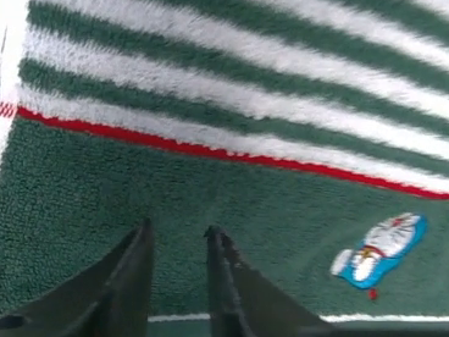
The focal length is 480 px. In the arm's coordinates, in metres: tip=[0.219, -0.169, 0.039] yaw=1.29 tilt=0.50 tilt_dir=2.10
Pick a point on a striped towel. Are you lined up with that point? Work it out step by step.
Striped towel: pixel (334, 71)
Where the gripper would land: (158, 195)
Error right in the picture ≈ 0.066 m
Error up in the picture ≈ 0.038 m
Picture right, in the arm's axes = (cos(yaw), sin(yaw)) = (cos(1.29), sin(1.29)) = (0.277, 0.961)
Picture up, in the arm's axes = (-sin(yaw), cos(yaw)) = (-0.961, 0.277)
Move = error right · picture right + error up · picture up = 0.066 · (0.277, 0.961) + 0.038 · (-0.961, 0.277) = (-0.018, 0.074) m
New position = tip + move = (0.219, -0.169) + (-0.018, 0.074) = (0.201, -0.095) m
Distance to move = √((-0.018)² + 0.074²) = 0.076 m
Lined up (within 0.02 m)? 0.076 ≥ 0.02, so no
